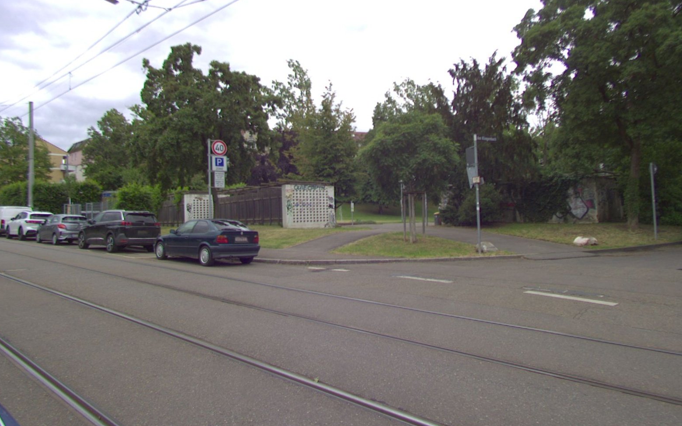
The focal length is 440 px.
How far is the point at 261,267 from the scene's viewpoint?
14.0 metres

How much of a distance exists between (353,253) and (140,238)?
8446mm

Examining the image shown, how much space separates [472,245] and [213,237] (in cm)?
979

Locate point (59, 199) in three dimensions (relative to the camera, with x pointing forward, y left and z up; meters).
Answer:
(36.98, 23.89, 1.18)

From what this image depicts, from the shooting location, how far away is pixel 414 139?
50.9 feet

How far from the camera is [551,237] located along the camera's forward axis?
730 inches

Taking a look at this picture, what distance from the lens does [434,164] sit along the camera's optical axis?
14.8m

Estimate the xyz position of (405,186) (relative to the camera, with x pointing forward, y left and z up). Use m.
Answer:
(16.13, -2.38, 0.95)

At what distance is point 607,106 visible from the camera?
17639mm

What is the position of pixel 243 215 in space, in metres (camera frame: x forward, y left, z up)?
(28.67, 6.38, -0.13)

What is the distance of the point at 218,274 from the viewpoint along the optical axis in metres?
12.4

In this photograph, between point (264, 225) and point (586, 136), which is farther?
point (264, 225)

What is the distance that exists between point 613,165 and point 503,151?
12.8m

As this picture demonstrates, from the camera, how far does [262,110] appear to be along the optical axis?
22617 mm

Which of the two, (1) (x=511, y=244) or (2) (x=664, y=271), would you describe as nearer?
(2) (x=664, y=271)

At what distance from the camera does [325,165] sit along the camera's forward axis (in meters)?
35.6

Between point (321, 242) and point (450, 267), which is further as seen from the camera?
point (321, 242)

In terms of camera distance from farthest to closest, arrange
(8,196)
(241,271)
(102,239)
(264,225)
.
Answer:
(8,196)
(264,225)
(102,239)
(241,271)

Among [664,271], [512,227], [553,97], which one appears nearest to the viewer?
[664,271]

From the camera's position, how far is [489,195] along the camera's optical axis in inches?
870

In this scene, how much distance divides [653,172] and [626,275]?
43.5 ft

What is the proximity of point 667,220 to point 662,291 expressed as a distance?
1552 cm

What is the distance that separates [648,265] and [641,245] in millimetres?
5469
